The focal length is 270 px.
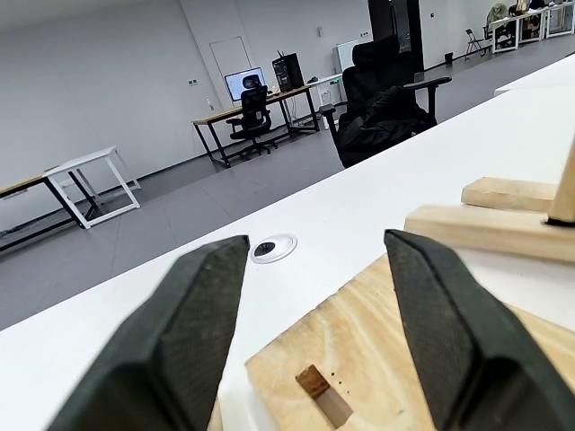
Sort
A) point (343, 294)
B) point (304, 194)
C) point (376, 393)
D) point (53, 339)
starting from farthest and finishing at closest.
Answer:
point (304, 194), point (53, 339), point (343, 294), point (376, 393)

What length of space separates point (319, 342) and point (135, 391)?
0.128m

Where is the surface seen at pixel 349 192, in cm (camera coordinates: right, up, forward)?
(7.6, 5.8, 42.2)

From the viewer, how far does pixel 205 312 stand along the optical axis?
6.7 centimetres

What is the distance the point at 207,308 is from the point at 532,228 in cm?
25.1

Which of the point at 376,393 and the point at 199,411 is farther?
the point at 376,393

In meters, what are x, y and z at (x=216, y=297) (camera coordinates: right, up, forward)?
(-0.023, -0.018, 0.073)

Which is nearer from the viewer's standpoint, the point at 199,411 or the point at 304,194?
the point at 199,411

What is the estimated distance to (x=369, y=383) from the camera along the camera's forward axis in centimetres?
13.7

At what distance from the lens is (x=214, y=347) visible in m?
0.070

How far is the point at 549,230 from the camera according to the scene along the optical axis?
0.674ft

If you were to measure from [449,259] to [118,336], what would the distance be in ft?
0.252

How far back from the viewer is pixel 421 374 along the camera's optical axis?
7.2 cm

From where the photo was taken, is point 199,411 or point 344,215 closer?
point 199,411

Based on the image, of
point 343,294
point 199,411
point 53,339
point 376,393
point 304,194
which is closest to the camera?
point 199,411

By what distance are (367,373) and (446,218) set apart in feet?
0.568

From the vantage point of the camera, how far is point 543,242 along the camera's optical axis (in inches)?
8.11

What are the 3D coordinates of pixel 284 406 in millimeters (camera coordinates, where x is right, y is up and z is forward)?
(-8, -92, 142)

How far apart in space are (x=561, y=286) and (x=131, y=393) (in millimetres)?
250

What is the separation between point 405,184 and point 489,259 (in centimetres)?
19.5

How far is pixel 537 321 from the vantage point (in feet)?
0.500

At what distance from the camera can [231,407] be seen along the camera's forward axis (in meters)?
0.168

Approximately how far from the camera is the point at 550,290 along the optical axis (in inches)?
7.29
